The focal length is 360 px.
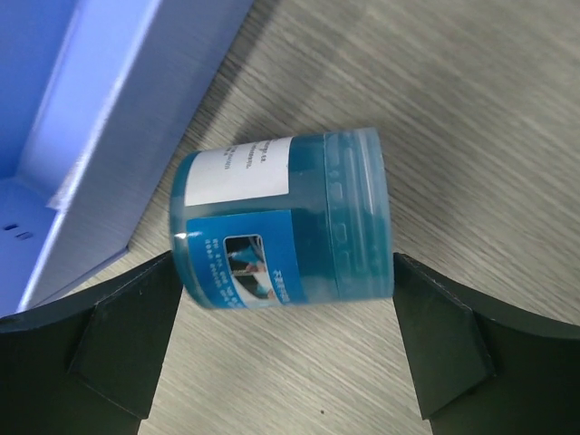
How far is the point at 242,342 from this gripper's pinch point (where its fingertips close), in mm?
73

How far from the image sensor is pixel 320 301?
124mm

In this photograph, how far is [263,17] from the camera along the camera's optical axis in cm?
15.3

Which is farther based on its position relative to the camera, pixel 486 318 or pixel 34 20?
pixel 34 20

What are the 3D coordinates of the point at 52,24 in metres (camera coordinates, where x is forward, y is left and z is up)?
(0.154, 0.105, 0.085)

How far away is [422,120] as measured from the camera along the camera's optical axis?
0.15m

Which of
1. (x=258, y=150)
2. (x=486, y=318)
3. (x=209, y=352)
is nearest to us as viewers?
(x=486, y=318)

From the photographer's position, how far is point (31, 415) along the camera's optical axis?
67mm

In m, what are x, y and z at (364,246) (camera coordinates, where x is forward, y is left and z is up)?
(0.107, -0.022, -0.009)

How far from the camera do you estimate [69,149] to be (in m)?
0.18

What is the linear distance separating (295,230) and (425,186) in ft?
0.27

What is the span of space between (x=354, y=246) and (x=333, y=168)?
24 mm

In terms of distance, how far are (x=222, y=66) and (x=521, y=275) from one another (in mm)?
168

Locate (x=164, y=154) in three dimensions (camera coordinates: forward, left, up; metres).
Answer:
(0.161, 0.058, 0.029)

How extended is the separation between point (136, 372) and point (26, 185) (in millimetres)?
139

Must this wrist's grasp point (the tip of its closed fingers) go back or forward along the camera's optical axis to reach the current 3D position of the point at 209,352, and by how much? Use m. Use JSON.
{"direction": "forward", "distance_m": 0.051}

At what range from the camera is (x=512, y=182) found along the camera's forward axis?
0.506ft

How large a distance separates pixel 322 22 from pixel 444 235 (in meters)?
0.11

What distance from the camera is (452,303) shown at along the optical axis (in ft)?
0.30

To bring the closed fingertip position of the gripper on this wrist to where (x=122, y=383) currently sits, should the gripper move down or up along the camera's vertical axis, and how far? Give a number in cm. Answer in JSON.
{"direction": "down", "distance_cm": 2.8}

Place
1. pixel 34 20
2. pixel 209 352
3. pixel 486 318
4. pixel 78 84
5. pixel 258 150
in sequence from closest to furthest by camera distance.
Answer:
1. pixel 486 318
2. pixel 258 150
3. pixel 34 20
4. pixel 78 84
5. pixel 209 352

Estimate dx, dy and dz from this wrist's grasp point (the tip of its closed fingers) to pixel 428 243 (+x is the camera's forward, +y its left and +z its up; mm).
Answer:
(17, -67, 6)

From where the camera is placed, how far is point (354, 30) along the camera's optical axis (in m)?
0.15

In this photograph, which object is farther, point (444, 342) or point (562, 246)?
point (562, 246)

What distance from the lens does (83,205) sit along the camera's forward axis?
0.12 meters

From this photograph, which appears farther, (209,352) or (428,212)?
(209,352)

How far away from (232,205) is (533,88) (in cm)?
13.2
